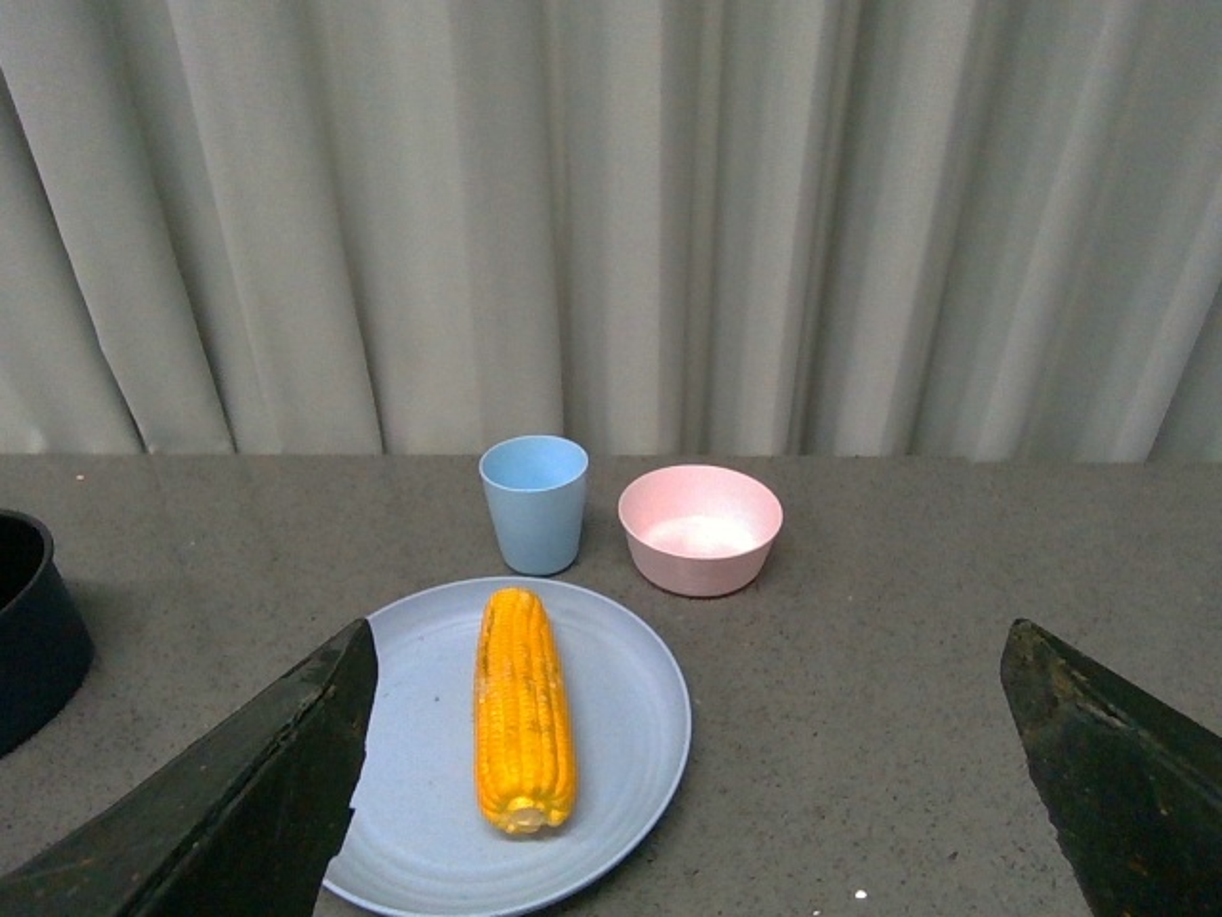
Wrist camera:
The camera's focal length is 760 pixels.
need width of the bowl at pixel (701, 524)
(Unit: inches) Roughly 4.4 inches
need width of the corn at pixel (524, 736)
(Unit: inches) Roughly 1.9 inches
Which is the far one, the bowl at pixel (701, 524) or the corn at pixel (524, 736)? The bowl
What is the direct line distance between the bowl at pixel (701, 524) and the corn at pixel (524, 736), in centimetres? Roughly 27.6 centimetres
